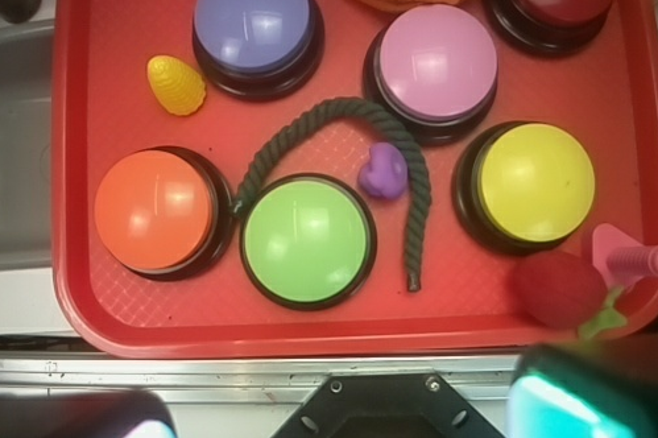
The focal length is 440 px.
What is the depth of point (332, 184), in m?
0.26
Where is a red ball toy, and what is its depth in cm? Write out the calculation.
Pixel: (558, 286)
Edges: (514, 267), (599, 309)
Apparent size = √((599 - 514)² + (309 - 267)²) = 95 px
Actual size ≈ 5.4 cm
Distance from the camera = focal length · actual size / apparent size = 440 · 5.4 / 95 = 25.0 cm
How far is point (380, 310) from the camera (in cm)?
28.7
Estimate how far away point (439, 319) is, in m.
0.29
